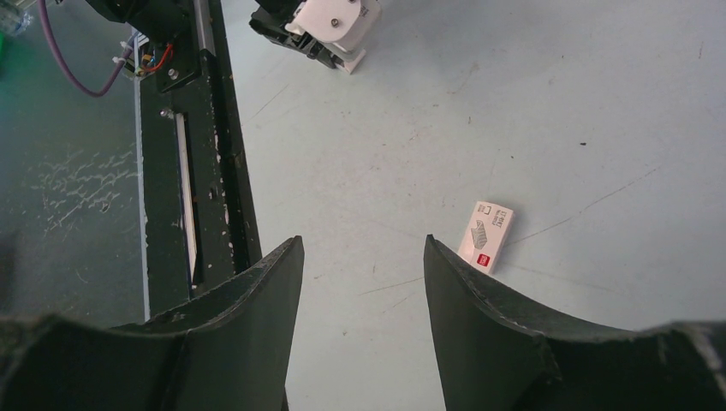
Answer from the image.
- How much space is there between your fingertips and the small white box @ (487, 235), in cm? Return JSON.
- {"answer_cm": 17}
